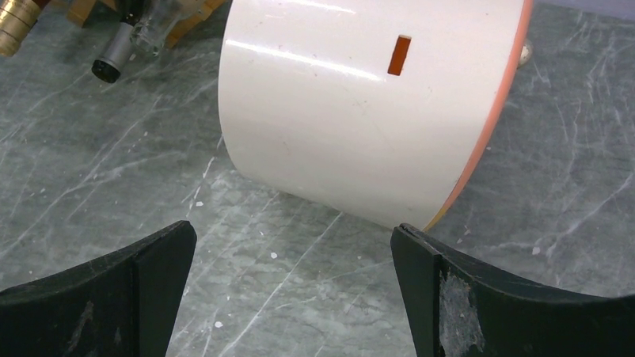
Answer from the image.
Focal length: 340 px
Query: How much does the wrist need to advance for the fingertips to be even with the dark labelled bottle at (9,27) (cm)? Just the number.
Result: 26.6
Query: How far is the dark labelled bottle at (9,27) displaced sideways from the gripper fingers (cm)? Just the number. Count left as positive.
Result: +29.8
